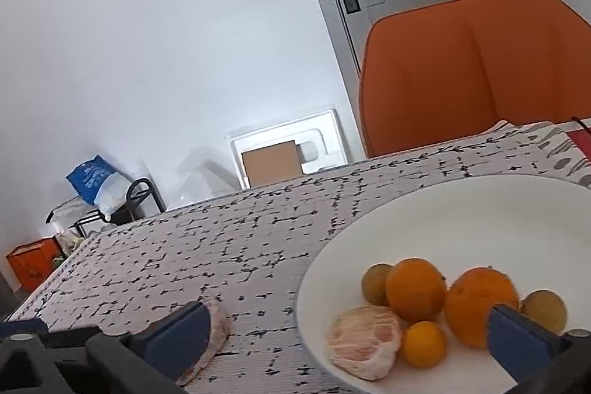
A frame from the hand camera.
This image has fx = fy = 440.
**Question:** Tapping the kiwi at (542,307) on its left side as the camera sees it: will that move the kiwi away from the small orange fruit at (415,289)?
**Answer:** yes

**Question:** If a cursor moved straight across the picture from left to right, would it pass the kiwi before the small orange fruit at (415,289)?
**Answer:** no

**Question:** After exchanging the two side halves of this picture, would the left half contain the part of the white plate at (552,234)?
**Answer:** yes

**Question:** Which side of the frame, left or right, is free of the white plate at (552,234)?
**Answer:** left

